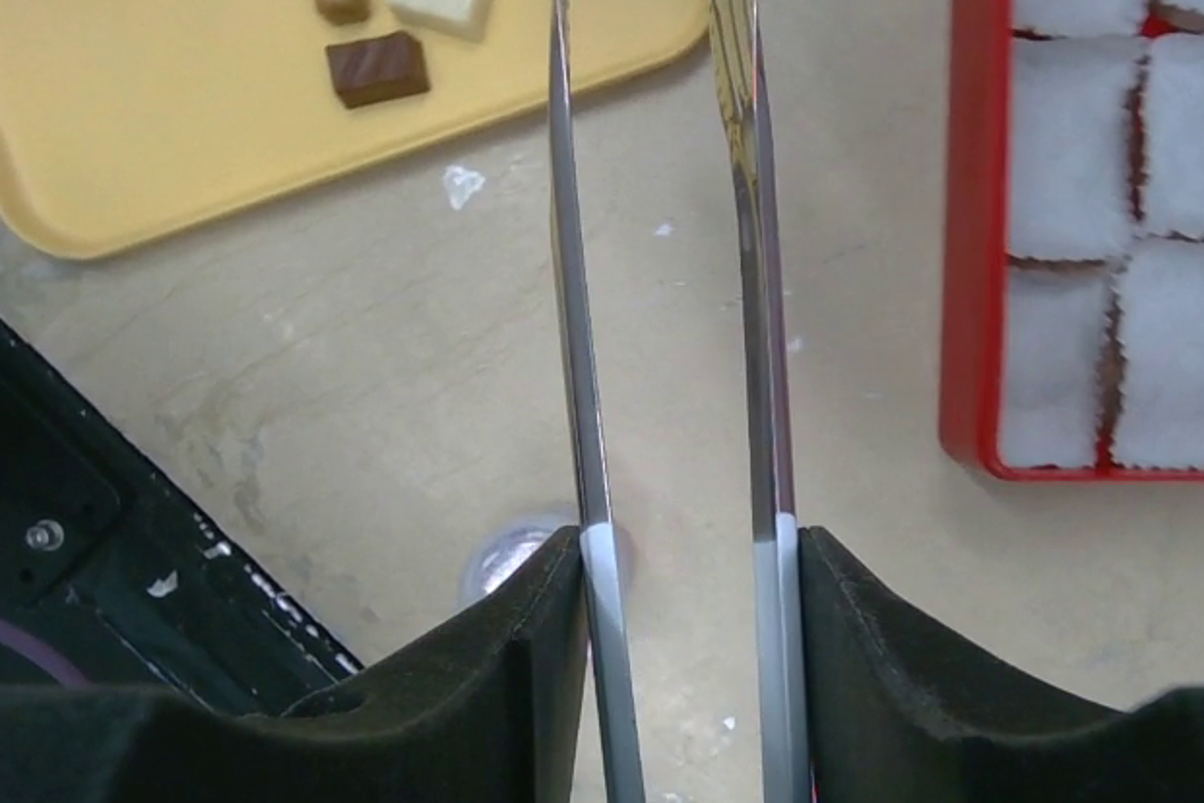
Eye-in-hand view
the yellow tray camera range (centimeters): 33.9
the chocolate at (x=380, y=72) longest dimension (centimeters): 3.5
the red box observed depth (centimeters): 32.1
